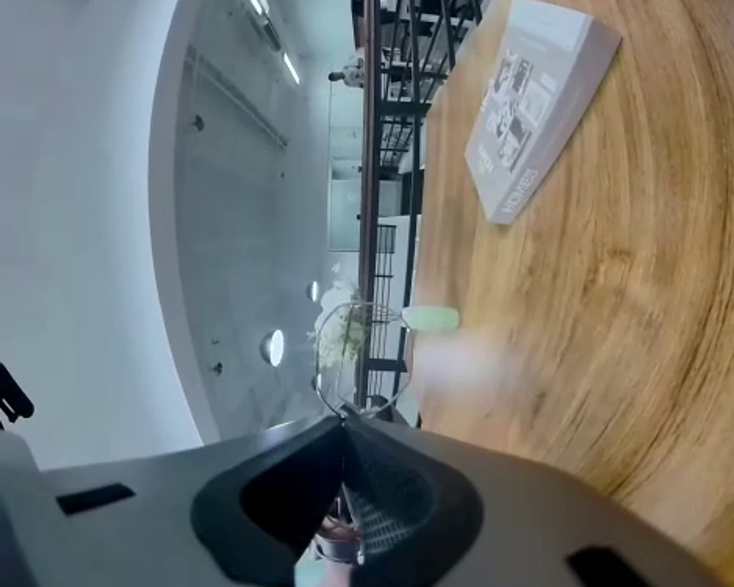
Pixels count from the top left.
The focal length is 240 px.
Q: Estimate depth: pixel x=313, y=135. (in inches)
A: 209.6 in
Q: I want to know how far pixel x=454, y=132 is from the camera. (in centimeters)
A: 53.0 cm
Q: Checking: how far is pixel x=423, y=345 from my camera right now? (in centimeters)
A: 77.5 cm
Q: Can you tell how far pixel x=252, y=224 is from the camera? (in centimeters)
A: 464.9 cm
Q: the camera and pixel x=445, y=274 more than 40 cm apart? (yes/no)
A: Yes
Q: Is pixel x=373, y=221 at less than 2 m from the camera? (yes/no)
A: Yes
